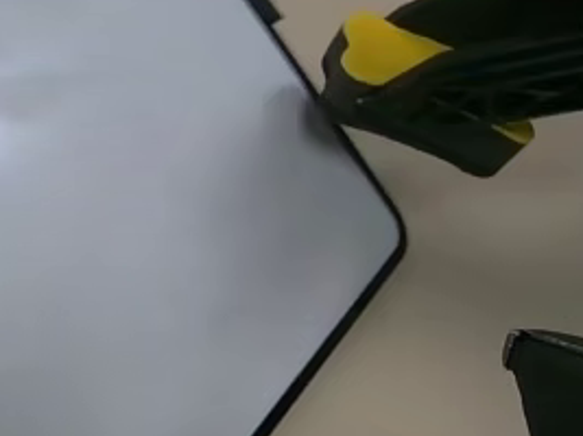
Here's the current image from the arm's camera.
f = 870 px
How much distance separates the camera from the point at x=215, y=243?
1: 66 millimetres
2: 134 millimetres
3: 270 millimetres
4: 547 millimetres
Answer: 3
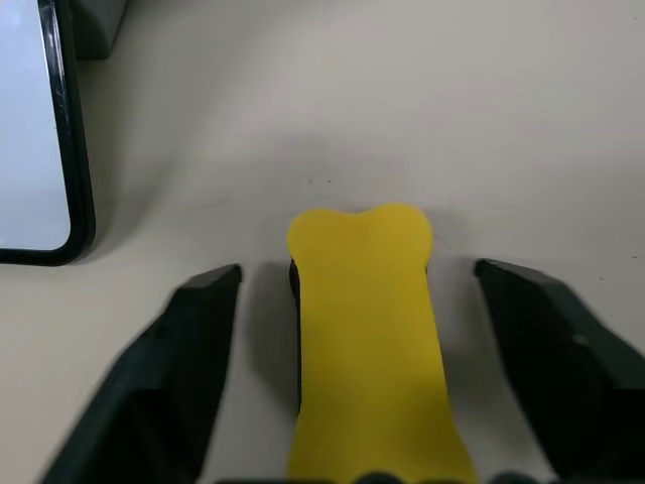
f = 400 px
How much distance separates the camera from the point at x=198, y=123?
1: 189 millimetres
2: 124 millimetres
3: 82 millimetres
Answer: 2
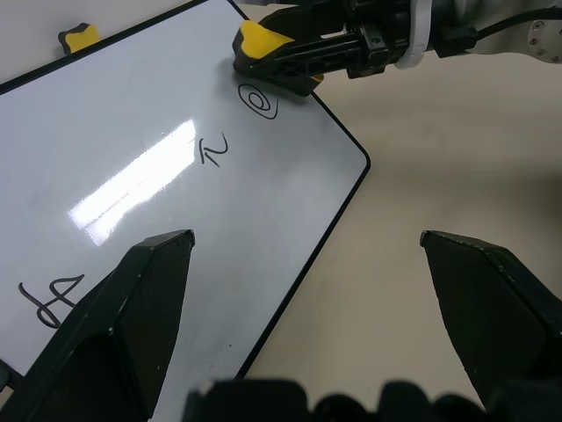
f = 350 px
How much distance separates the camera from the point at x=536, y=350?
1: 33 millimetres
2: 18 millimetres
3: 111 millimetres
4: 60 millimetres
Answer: 4
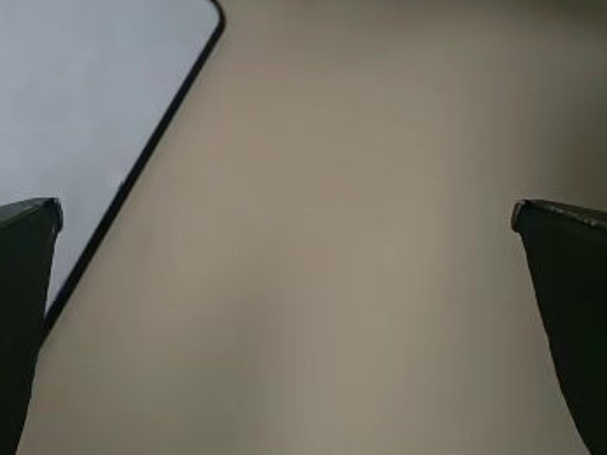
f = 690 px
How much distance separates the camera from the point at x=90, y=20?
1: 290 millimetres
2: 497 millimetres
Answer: 1
